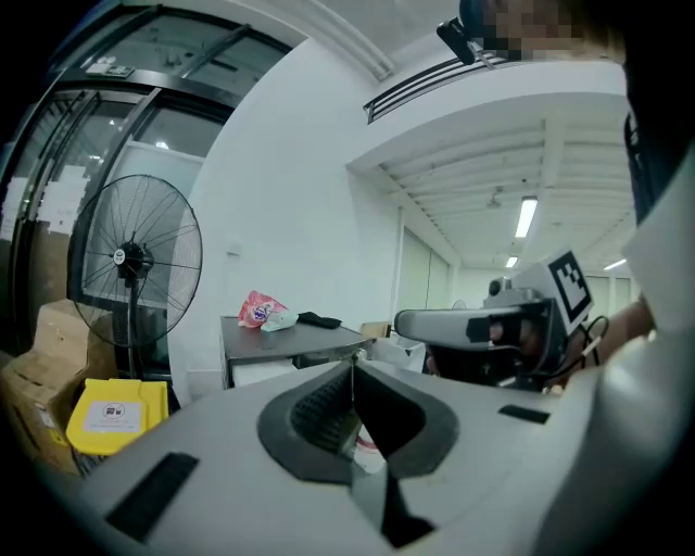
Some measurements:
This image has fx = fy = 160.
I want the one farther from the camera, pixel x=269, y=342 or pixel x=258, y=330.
Pixel x=258, y=330
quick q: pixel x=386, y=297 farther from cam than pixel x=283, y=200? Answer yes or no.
Yes
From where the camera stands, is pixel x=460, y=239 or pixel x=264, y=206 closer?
Pixel x=264, y=206
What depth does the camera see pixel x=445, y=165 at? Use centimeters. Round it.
Approximately 157 cm
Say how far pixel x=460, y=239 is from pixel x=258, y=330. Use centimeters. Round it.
Approximately 418 cm
